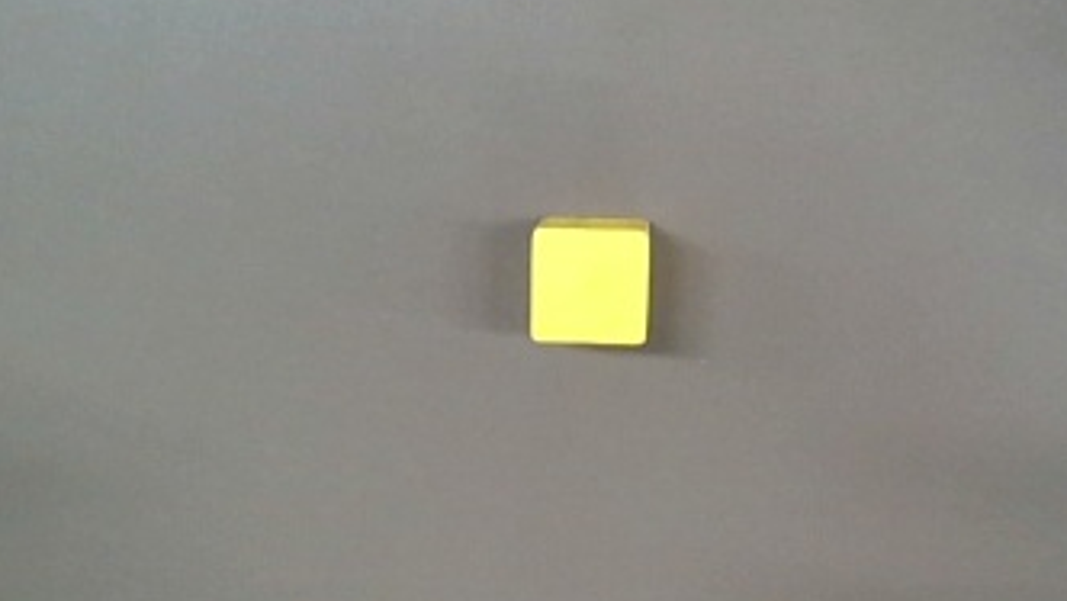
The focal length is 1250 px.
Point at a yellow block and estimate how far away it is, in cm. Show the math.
Position in the image: (589, 265)
Edge pixels: (591, 220), (591, 342)
Span in the image = 342 - 220 = 122 px
Actual span ~ 5.2 cm
Distance from the camera = focal length * actual span / span in the image = 1250 * 5.2 / 122 = 53.3 cm
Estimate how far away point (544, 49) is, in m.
0.559
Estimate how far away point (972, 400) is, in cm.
58.8
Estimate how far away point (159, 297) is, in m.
0.589
